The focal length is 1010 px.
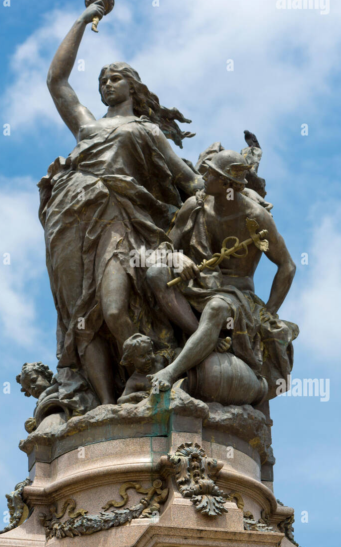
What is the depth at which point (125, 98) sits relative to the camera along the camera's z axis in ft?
50.1

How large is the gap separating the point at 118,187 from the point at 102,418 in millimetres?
3347

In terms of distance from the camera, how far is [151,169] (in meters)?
14.8

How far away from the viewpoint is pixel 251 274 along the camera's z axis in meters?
14.5

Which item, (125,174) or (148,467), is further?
(125,174)

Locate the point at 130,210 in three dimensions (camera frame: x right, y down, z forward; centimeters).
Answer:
(-56, -88, 1407)

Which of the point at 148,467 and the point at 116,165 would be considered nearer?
the point at 148,467

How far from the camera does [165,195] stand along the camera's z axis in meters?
15.1

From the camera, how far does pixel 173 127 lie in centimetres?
1586

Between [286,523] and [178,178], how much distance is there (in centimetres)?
522

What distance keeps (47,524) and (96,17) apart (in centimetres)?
781

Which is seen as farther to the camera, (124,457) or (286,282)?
(286,282)

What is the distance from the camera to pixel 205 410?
489 inches

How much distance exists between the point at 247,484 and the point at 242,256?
324 cm

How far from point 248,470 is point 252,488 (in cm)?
23

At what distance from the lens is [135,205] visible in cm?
1422

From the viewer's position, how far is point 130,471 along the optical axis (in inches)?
478

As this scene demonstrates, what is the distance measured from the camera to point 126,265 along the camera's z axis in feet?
44.8

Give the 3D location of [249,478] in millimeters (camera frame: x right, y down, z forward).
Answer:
(995, 2587, 12719)

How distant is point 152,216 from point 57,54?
3057mm

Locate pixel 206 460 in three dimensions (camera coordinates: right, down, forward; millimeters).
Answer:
(422, 2208, 11918)
